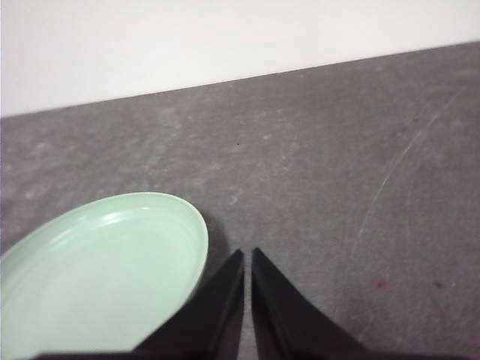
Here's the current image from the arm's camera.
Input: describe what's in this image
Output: A pale green plate sits at the left on a dark grey, worn-looking surface, with a white area behind it and dark gripper fingers at the bottom edge.
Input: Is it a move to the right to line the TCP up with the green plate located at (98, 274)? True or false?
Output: False.
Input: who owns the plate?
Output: Can't tell who owns it from the photo.
